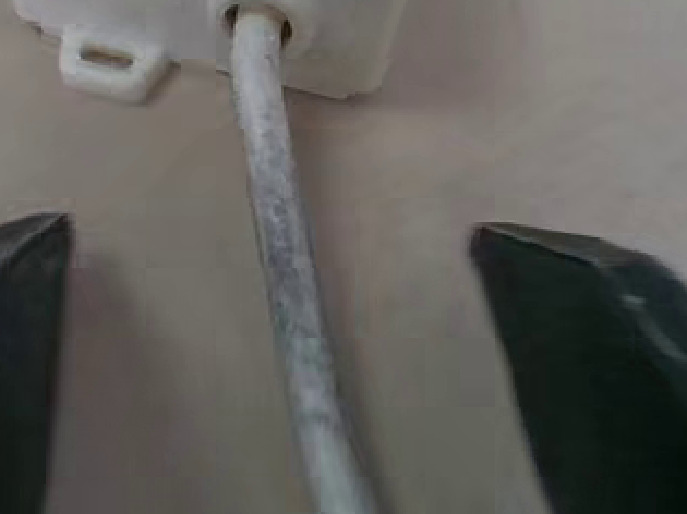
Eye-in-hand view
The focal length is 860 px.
Relative to the camera, is the surface at [197, 303] nearer than the surface at [402, 120]? (yes/no) Answer: Yes
Where along the depth axis is the surface at [184, 242], counting from the camera? Answer: 0.124 meters
Next, the distance between the surface at [256, 184] and the surface at [197, 303]. Answer: 0.018 meters
distance camera the surface at [544, 160] Answer: 0.145 meters
Find the depth of the surface at [345, 177]. Answer: 0.136 meters
How far back from the lens is the surface at [404, 210]? Answer: 0.134 meters
how far is it the surface at [345, 177] to the surface at [184, 242] Answer: 0.028 meters
